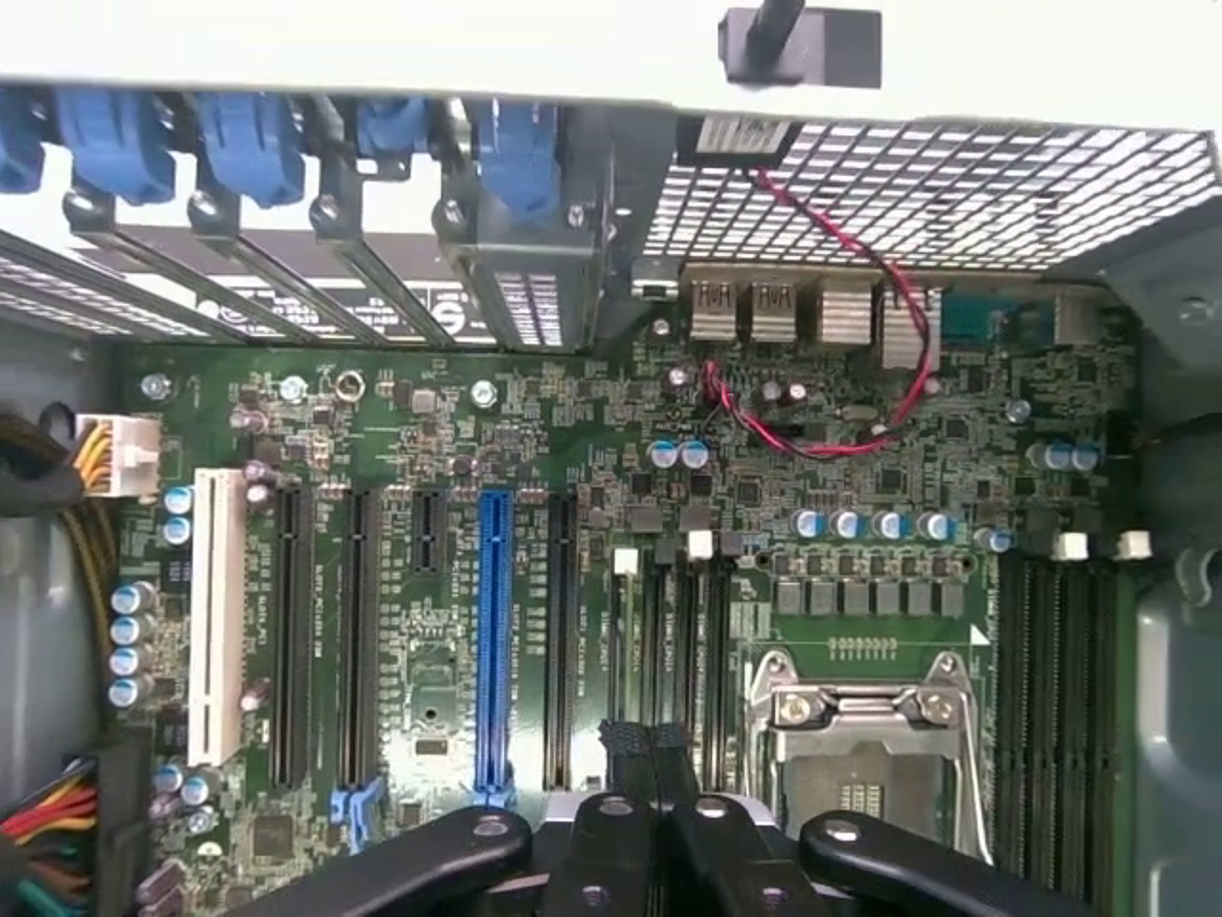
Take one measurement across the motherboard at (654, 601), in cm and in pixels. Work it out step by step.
Physical span ≈ 31.0 cm
Opposite edges: (128, 614), (1123, 590)
Span in the image = √((1123 - 128)² + (614 - 590)²) = 995 px
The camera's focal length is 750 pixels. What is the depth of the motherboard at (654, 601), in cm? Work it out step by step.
Depth = focal length × physical span / span in the image = 750 × 31.0 / 995 = 23.4 cm
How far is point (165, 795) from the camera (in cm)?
22.1
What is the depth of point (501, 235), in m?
0.126
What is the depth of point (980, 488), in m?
0.241
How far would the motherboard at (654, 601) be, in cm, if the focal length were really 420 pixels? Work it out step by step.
Depth = focal length × physical span / span in the image = 420 × 31.0 / 995 = 13.1 cm
